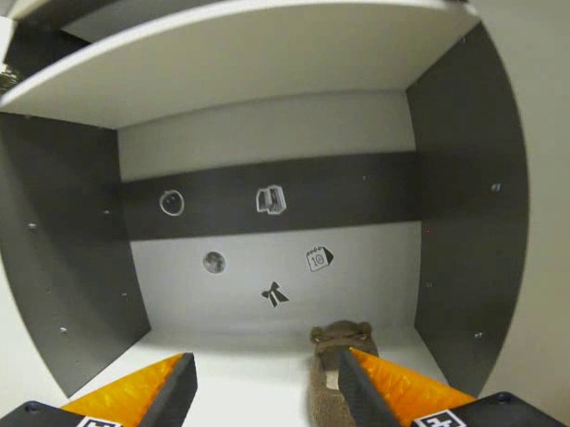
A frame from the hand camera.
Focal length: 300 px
is pixel column 408, row 239 more distant from the lens than pixel column 152, row 23
Answer: Yes.
is pixel column 314, row 104 more distant from the lens than pixel column 86, row 271
Answer: Yes.
is pixel column 92, row 299 more distant from the lens than pixel column 160, row 221
Answer: No.
